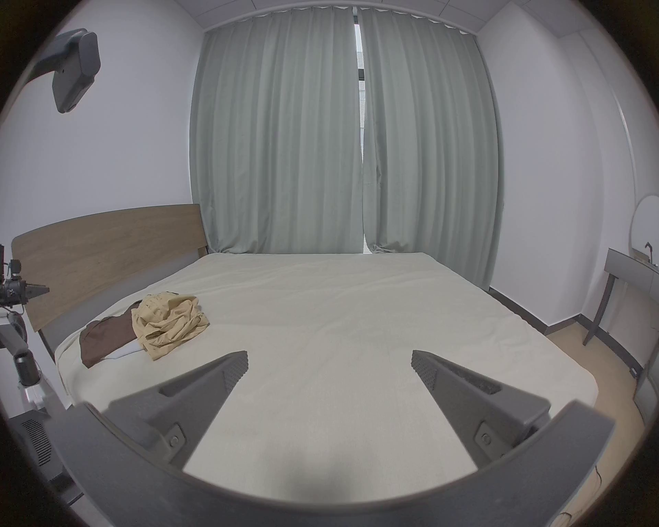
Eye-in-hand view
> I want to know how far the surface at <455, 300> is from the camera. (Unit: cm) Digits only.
66.8
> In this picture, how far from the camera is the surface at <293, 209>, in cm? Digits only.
139.6
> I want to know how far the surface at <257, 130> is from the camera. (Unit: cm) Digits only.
114.3
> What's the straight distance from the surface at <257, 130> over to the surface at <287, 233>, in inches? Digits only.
34.9
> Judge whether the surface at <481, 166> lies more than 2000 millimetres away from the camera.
no
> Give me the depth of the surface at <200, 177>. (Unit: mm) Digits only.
1248
